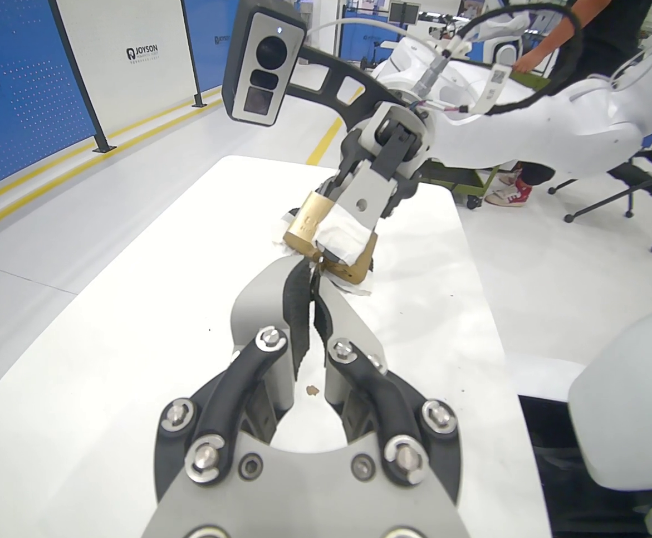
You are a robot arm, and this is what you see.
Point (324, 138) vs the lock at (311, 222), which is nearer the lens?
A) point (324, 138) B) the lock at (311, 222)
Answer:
B)
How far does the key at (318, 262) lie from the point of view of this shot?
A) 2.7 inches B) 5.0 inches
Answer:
B)
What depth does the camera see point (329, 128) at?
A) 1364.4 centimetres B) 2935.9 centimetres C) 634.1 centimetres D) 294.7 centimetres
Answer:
D)
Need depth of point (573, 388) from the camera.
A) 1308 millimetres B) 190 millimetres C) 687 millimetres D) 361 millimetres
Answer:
D)
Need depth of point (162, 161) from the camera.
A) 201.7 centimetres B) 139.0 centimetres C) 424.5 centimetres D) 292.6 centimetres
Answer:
A)
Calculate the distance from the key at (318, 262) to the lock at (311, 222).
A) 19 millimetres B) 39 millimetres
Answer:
A)
